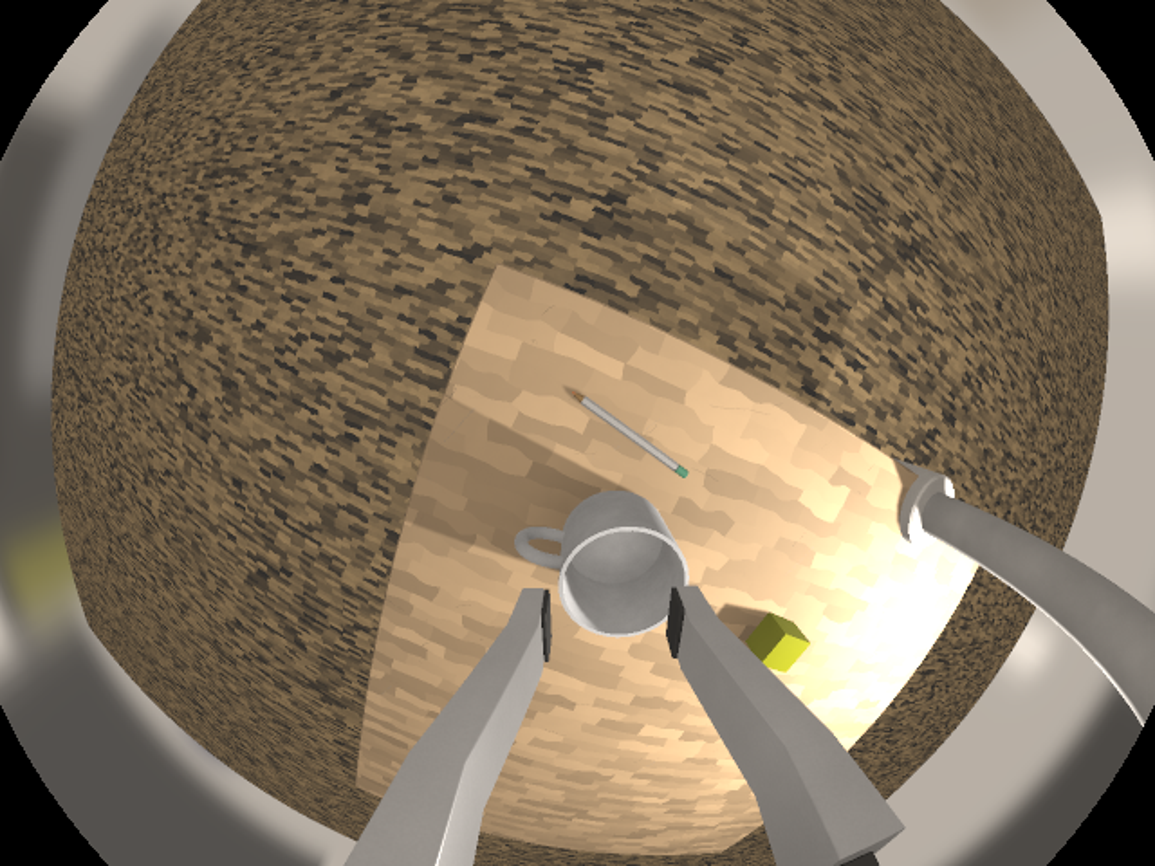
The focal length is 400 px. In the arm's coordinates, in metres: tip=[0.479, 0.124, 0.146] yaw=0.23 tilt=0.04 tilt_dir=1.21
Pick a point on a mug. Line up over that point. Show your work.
Mug: pixel (612, 565)
Spot straight below the gripper: (590, 474)
Error right in the picture ≈ 0.021 m
Error up in the picture ≈ -0.083 m
Picture right, in the arm's axes = (cos(yaw), sin(yaw)) = (cos(0.23), sin(0.23)) = (0.974, 0.228)
Picture up, in the arm's axes = (-sin(yaw), cos(yaw)) = (-0.228, 0.974)
Move = error right × picture right + error up × picture up = 0.021 × (0.974, 0.228) + (-0.083) × (-0.228, 0.974) = (0.039, -0.076) m
Goal = tip + move = (0.479, 0.124) + (0.039, -0.076) = (0.518, 0.048) m
Length of the move = √(0.039² + (-0.076)²) = 0.085 m
Lined up before moving (within 0.02 m)? 0.085 ≥ 0.02, so no
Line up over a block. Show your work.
Block: pixel (776, 643)
Spot straight below the gripper: (590, 474)
Error right in the picture ≈ 0.184 m
Error up in the picture ≈ -0.167 m
Picture right, in the arm's axes = (cos(yaw), sin(yaw)) = (cos(0.23), sin(0.23)) = (0.974, 0.228)
Picture up, in the arm's axes = (-sin(yaw), cos(yaw)) = (-0.228, 0.974)
Move = error right × picture right + error up × picture up = 0.184 × (0.974, 0.228) + (-0.167) × (-0.228, 0.974) = (0.217, -0.121) m
Goal = tip + move = (0.479, 0.124) + (0.217, -0.121) = (0.696, 0.003) m
Length of the move = √(0.217² + (-0.121)²) = 0.248 m
Lined up before moving (within 0.02 m)? 0.248 ≥ 0.02, so no
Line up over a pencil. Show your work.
Pencil: pixel (632, 435)
Spot straight below the gripper: (590, 474)
Error right in the picture ≈ 0.034 m
Error up in the picture ≈ 0.034 m
Picture right, in the arm's axes = (cos(yaw), sin(yaw)) = (cos(0.23), sin(0.23)) = (0.974, 0.228)
Picture up, in the arm's axes = (-sin(yaw), cos(yaw)) = (-0.228, 0.974)
Move = error right × picture right + error up × picture up = 0.034 × (0.974, 0.228) + 0.034 × (-0.228, 0.974) = (0.025, 0.041) m
Goal = tip + move = (0.479, 0.124) + (0.025, 0.041) = (0.504, 0.165) m
Length of the move = √(0.025² + 0.041²) = 0.048 m
Lined up before moving (within 0.02 m)? 0.048 ≥ 0.02, so no
